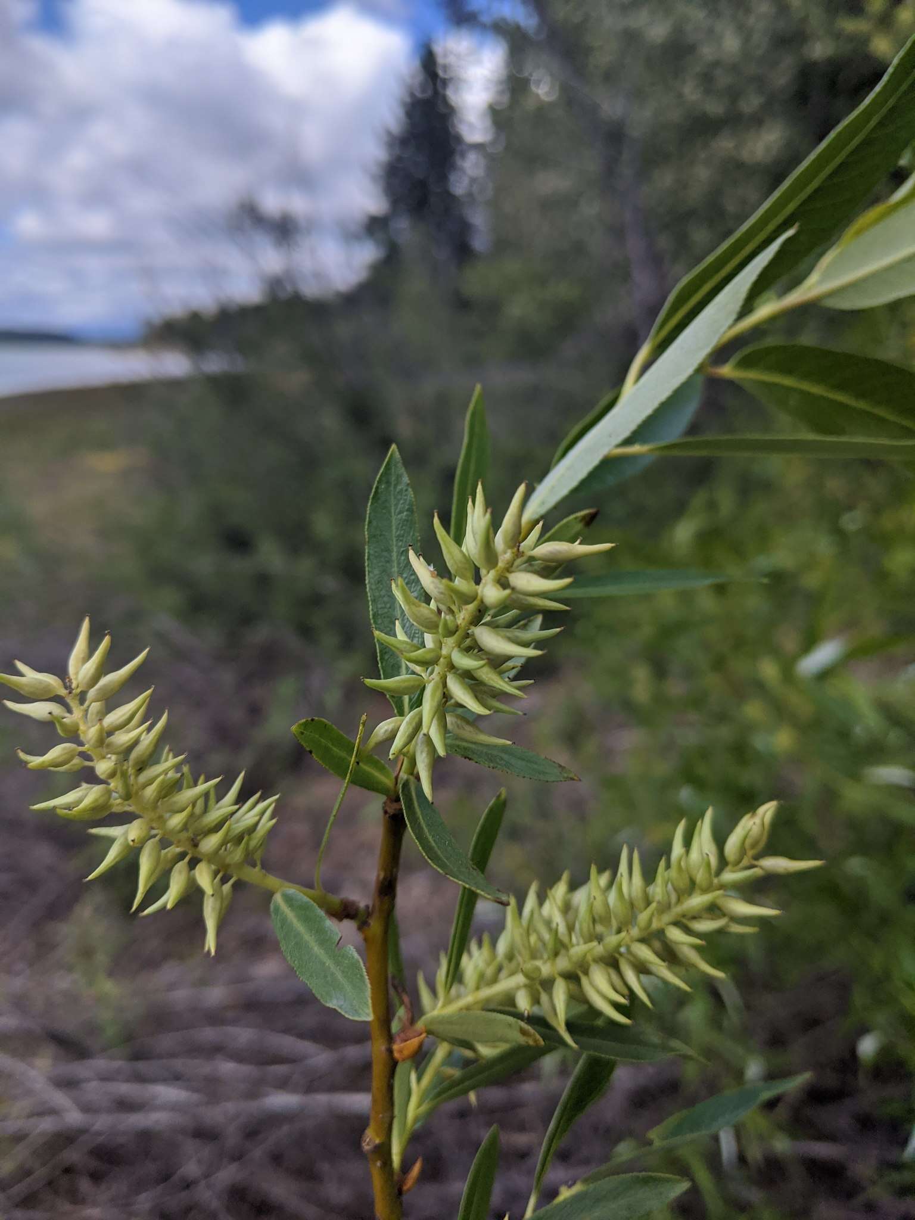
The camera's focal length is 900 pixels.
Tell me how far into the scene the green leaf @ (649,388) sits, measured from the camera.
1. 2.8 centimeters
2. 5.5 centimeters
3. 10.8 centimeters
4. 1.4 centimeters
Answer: 3
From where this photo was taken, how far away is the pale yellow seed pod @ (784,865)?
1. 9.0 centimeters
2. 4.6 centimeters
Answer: 1
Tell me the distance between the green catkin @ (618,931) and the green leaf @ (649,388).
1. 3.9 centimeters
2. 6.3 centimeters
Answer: 2
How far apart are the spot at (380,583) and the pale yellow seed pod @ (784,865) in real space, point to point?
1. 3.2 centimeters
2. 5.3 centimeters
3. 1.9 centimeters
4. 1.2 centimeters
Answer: 2
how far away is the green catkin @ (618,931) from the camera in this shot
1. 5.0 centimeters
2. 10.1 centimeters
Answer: 2
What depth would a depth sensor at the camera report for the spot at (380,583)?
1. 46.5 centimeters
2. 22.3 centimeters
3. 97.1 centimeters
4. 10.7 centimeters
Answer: 4
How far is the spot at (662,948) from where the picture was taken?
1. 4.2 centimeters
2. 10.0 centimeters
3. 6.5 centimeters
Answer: 2
